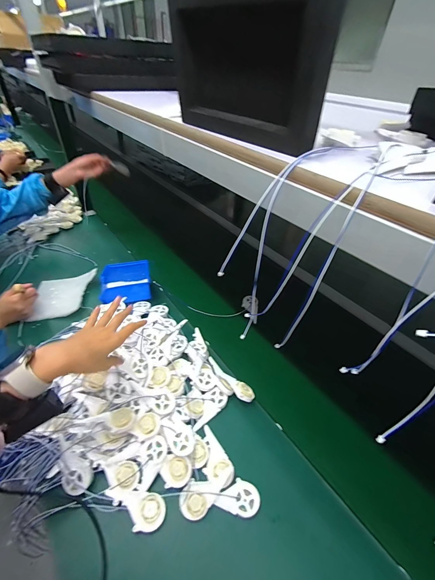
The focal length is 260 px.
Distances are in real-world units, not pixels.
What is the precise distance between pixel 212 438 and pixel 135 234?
967mm

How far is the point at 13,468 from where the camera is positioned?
0.451 metres

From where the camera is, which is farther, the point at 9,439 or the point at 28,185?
the point at 28,185

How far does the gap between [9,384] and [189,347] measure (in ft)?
1.097

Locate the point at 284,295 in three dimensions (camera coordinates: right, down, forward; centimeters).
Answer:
(17.8, 1.4, 69.0)

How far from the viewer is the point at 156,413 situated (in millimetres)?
473

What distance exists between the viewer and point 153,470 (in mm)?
429

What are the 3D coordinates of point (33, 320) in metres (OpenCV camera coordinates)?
(-0.480, 0.079, 0.681)

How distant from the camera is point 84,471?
16.47 inches

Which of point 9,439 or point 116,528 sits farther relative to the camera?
point 116,528

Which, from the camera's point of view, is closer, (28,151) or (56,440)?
(56,440)

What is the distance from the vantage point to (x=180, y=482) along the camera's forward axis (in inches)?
16.79

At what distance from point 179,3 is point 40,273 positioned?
32.04 inches

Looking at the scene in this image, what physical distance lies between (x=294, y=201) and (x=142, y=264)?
58.3 cm

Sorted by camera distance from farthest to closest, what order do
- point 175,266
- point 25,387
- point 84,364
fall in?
point 175,266 > point 84,364 > point 25,387

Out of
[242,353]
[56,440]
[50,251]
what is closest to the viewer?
[56,440]

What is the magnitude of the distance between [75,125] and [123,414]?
105.2cm

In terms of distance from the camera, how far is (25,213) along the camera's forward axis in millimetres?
853

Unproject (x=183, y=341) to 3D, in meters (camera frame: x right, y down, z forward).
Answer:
(-0.080, 0.120, 0.610)

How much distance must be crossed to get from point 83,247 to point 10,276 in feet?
0.899

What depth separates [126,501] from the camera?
1.312 feet

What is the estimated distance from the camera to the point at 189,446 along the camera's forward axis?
1.452 ft

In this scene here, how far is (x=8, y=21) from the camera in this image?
137.8 cm
